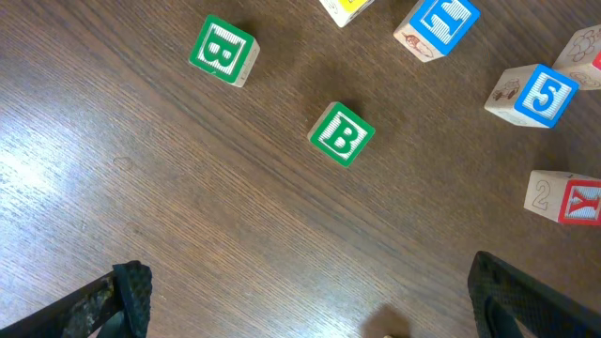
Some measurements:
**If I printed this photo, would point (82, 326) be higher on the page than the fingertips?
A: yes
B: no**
B

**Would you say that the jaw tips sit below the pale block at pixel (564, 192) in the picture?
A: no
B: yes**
B

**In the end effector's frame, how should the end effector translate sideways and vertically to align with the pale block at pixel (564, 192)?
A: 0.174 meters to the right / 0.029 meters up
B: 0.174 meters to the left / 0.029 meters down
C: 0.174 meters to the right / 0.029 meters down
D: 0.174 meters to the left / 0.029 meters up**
C

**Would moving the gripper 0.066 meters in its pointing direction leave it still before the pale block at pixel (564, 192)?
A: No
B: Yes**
B

